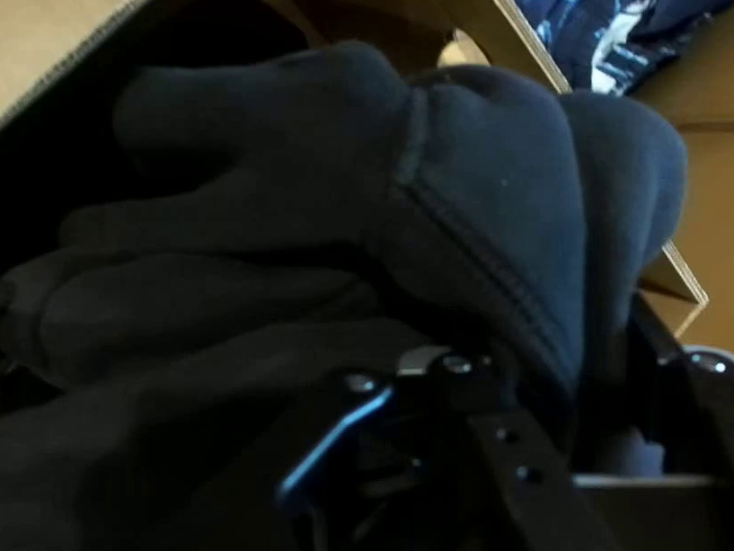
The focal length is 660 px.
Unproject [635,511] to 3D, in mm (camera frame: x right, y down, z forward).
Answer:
(37, 33, 89)

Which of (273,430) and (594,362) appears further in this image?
(594,362)

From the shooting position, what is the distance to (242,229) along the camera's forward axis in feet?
0.543

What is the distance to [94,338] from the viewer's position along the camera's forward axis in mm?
167

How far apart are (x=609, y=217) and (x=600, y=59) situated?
55.1cm

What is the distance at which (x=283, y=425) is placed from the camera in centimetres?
11.0

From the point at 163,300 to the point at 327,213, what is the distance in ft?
0.149

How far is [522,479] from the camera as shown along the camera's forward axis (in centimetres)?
8.8

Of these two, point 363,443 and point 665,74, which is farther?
point 665,74

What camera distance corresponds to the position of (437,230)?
0.140 meters

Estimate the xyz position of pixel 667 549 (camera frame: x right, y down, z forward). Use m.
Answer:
(0.039, 0.035, 0.082)

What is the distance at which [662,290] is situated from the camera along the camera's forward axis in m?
0.421

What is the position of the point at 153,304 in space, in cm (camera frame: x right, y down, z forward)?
(-5.1, 0.7, 16.5)

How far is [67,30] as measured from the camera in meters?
0.474

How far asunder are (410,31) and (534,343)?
0.939 feet

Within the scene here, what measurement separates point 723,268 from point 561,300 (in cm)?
36.2

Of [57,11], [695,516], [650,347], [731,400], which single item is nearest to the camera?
[695,516]

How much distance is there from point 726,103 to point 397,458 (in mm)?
556

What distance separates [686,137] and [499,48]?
11.60 inches

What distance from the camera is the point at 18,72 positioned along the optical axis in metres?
0.469

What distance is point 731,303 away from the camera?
0.413 m

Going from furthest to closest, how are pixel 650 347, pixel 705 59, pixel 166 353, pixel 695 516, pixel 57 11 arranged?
pixel 705 59 > pixel 57 11 > pixel 166 353 > pixel 650 347 > pixel 695 516

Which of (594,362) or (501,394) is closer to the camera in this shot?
(501,394)
